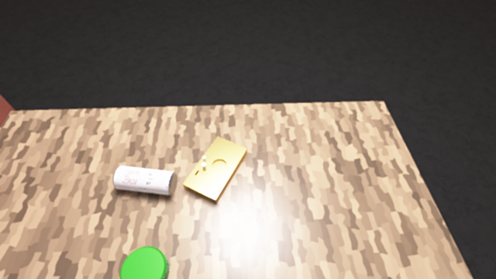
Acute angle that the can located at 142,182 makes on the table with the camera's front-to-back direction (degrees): 84
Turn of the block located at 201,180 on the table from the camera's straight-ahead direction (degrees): 25
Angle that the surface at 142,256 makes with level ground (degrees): 0
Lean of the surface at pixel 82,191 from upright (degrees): 90
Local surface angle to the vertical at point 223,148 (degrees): 90
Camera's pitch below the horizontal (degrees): 52
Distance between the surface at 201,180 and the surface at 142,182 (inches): 5
